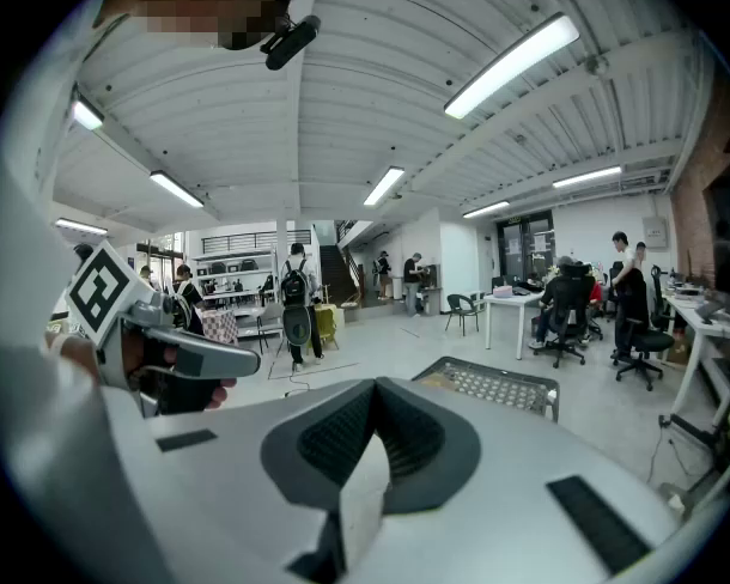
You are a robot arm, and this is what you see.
Who's closer to the camera, the surface at (395, 297) or the surface at (293, 145)? -> the surface at (293, 145)
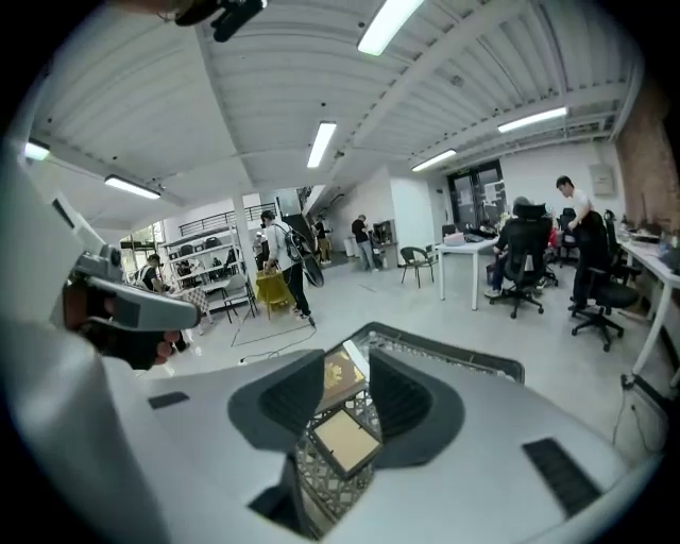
Who's closer to the camera, the surface at (419, 282) or the surface at (319, 342)? -> the surface at (319, 342)
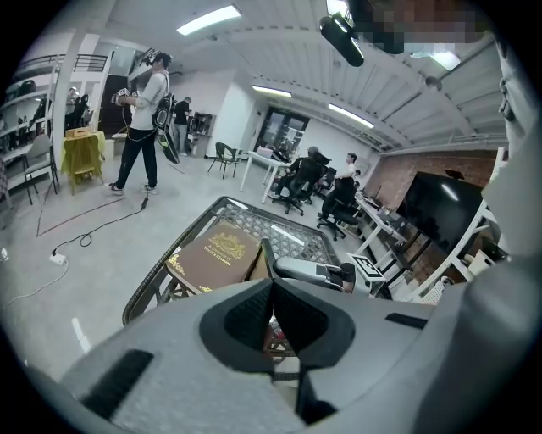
Who's closer to the camera, the surface at (342, 147) or the surface at (388, 222)? -> the surface at (388, 222)
